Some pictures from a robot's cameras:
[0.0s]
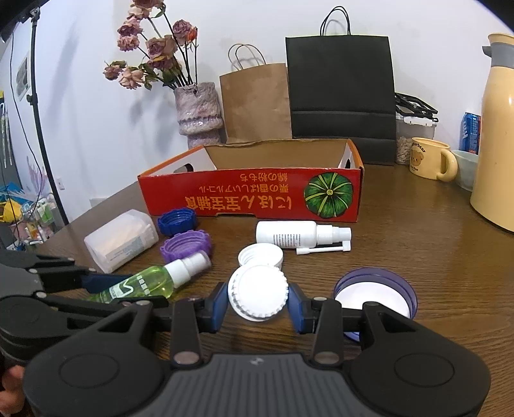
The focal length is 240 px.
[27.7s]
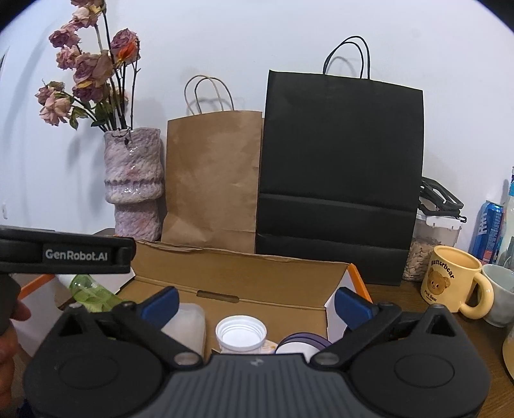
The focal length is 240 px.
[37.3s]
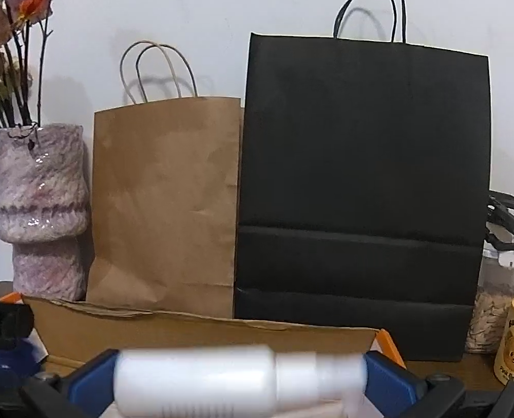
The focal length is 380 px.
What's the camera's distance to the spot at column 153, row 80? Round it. about 50cm
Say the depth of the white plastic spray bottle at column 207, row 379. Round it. about 11cm
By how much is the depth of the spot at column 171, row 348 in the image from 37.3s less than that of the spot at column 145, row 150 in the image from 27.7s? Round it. 11cm
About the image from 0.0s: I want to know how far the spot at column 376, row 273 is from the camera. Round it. about 18cm
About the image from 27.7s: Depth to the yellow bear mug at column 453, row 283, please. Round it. about 26cm
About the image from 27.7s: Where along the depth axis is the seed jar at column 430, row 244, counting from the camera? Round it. about 33cm
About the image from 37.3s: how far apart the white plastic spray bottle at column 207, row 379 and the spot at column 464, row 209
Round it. about 33cm
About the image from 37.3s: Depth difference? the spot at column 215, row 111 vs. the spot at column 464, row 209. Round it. about 9cm
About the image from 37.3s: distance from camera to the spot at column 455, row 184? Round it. about 34cm
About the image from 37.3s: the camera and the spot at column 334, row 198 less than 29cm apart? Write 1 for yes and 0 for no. 0
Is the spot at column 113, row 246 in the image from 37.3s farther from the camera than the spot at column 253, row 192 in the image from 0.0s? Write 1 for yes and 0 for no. 1
